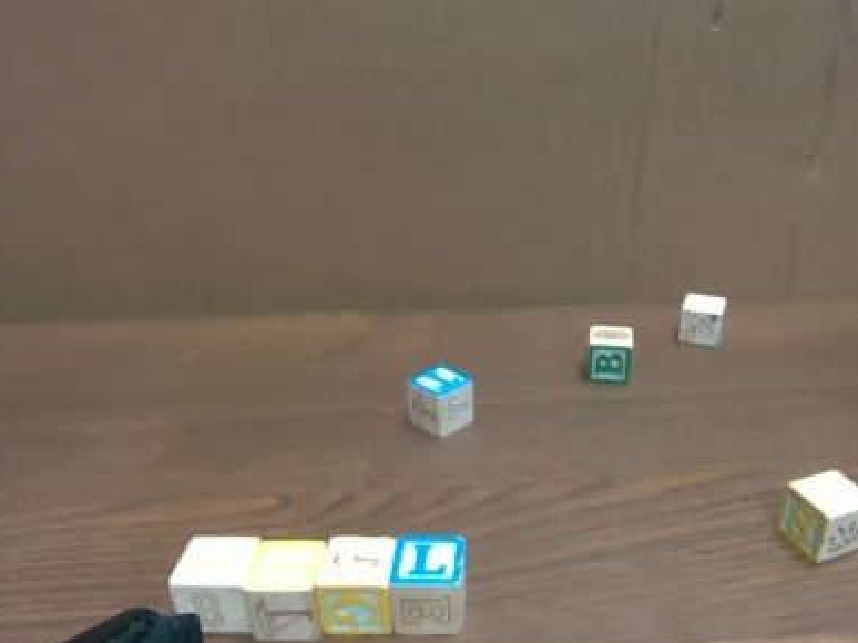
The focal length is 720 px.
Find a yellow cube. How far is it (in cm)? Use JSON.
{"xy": [353, 582], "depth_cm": 29.5}
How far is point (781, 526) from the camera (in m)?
0.36
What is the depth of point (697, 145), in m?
0.56
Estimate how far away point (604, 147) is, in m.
0.55
